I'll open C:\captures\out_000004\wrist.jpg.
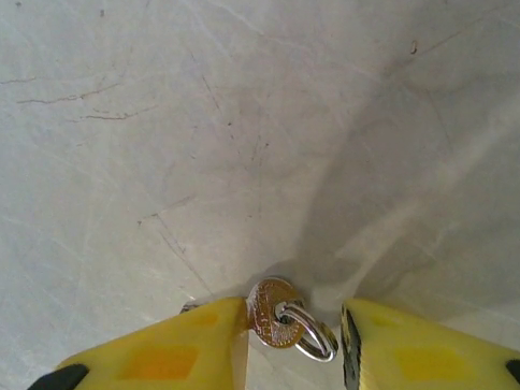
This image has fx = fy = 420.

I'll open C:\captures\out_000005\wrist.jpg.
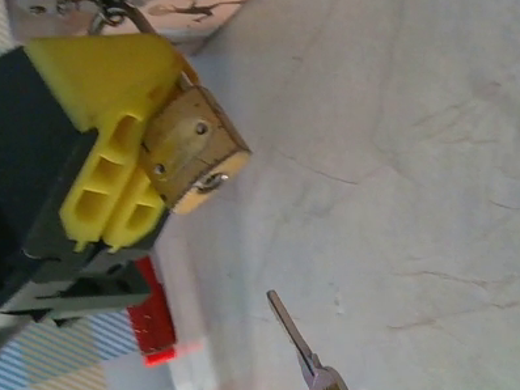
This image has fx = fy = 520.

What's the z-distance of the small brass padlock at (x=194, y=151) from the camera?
15 cm
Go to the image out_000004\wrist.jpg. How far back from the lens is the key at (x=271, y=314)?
9 cm
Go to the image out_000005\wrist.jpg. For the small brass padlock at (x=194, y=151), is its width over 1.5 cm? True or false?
True
